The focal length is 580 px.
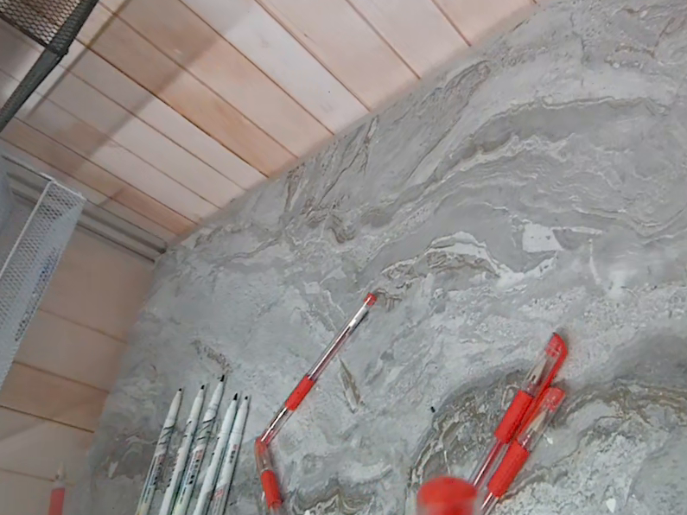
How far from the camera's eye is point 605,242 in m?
0.328

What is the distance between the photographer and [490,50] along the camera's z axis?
505 mm

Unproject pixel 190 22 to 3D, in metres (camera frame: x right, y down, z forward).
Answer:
(-0.152, -0.232, 0.640)

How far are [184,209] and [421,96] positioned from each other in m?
0.478

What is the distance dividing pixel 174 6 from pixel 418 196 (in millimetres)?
329

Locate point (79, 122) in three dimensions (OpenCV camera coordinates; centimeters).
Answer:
(-32.7, -16.4, 81.2)

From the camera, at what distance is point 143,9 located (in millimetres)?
642

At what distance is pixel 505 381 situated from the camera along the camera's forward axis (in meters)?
0.345

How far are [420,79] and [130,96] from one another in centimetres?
36.0

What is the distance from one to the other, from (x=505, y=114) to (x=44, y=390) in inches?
28.76

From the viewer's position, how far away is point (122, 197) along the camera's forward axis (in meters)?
0.927

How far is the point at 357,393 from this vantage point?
0.448 m

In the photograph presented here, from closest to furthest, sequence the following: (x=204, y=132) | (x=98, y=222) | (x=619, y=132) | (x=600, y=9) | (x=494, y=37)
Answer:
1. (x=619, y=132)
2. (x=600, y=9)
3. (x=494, y=37)
4. (x=204, y=132)
5. (x=98, y=222)

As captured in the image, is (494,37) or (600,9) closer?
(600,9)

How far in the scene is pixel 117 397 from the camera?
32.45 inches

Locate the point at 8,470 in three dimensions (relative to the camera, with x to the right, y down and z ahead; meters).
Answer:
(-0.412, 0.252, 0.826)

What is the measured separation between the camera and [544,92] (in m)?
0.424

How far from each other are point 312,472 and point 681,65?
1.224 feet

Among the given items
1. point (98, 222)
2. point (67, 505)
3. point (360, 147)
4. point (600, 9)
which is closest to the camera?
point (600, 9)

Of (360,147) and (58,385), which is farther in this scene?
(58,385)

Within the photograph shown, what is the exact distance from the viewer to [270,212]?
0.710 metres

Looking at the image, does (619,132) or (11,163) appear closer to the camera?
(619,132)

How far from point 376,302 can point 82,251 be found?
630 millimetres
